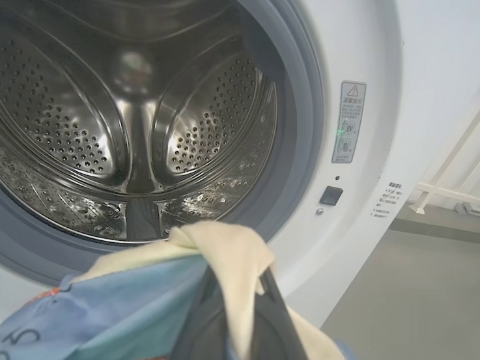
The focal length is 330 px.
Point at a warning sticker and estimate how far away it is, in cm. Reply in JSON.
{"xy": [352, 96], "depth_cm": 28.7}
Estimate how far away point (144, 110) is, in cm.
55.8
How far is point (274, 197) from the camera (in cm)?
33.8
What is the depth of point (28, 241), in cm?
29.8
